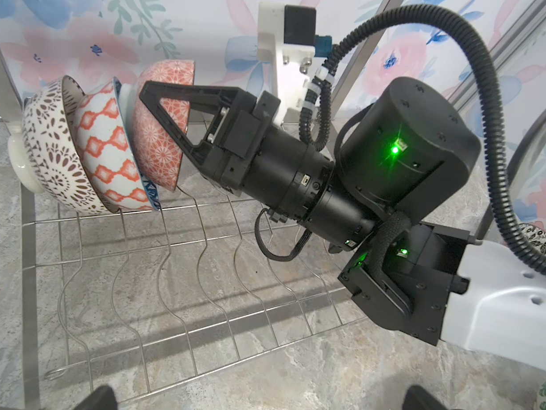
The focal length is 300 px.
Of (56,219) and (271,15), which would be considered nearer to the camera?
(271,15)

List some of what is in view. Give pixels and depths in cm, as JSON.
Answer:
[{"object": "pink bowl", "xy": [154, 158], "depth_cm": 25.1}]

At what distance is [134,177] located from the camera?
243mm

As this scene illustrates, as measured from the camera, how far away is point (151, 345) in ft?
0.89

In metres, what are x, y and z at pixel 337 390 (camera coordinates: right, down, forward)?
(0.069, 0.186, 0.306)

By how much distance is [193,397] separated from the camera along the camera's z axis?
260mm

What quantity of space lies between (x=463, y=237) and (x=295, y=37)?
0.19 metres

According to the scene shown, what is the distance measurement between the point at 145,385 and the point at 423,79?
714mm

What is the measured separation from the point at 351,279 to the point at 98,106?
236 millimetres

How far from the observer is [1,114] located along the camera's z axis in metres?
0.28

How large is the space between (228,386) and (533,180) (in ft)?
2.33

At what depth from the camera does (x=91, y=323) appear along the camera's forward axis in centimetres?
26.6

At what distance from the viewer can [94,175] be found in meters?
0.24

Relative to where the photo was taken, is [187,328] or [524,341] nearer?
[524,341]

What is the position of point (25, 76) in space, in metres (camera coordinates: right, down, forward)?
(-0.309, -0.148, 0.374)

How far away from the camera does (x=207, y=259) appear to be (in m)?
0.34

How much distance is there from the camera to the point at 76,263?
0.29 meters

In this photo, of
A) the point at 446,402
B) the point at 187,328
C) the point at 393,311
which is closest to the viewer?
the point at 393,311
